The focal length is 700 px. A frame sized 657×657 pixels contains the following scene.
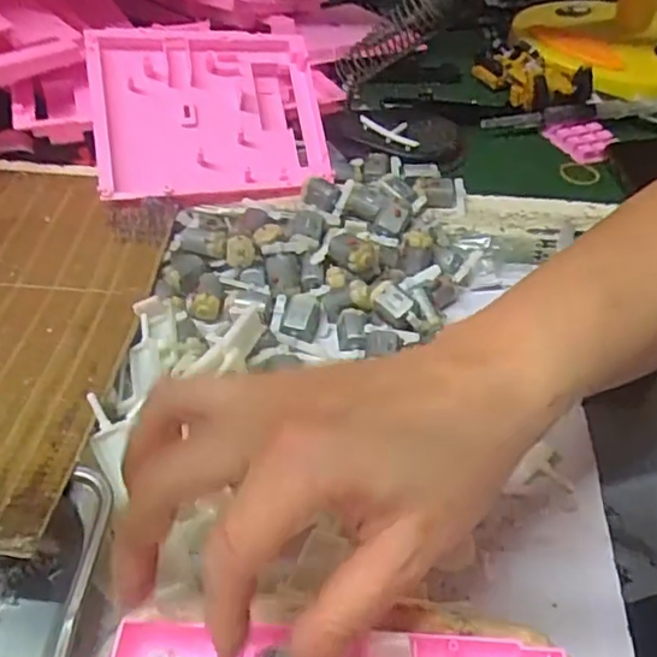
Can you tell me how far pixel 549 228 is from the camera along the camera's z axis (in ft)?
1.566

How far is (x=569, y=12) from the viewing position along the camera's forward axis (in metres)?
0.739

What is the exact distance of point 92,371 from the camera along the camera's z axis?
0.347m

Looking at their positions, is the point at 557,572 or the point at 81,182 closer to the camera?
the point at 557,572

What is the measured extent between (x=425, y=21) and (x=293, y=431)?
39.1 centimetres

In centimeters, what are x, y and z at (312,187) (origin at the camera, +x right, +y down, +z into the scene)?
(-1.1, -9.6, 47.1)

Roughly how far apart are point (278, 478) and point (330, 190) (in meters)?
0.298

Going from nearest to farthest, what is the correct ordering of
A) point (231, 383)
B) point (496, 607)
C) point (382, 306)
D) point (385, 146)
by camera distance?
point (231, 383) → point (496, 607) → point (382, 306) → point (385, 146)

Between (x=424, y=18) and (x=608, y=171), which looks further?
(x=608, y=171)

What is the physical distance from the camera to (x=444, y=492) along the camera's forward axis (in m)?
0.213

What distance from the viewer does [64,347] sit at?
364mm

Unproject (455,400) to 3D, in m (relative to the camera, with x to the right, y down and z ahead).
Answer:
(0.041, 0.023, 0.222)

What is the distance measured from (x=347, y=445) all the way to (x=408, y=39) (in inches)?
15.98

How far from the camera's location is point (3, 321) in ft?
1.233

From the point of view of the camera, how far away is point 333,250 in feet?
1.408

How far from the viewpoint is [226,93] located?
51.2 cm

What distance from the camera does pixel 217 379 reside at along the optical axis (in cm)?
24.6

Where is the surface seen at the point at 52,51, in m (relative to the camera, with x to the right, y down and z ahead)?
(-0.202, -0.203, 0.508)

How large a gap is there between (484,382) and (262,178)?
0.983 ft

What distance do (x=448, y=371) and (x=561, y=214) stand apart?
0.298 m

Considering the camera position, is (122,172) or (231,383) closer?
(231,383)

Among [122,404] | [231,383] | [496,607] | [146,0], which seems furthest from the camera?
[146,0]

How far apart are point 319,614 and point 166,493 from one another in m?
0.061
